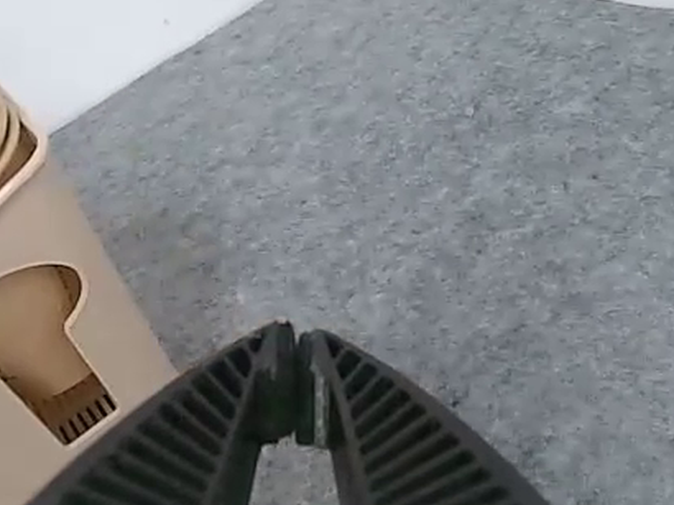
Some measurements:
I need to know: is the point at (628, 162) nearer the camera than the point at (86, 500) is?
no
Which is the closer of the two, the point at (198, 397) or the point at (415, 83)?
the point at (198, 397)
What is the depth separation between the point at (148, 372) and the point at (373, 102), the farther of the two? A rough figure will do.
18 cm
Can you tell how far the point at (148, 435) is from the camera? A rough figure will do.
10 cm
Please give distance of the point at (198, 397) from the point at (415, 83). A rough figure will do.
38 cm
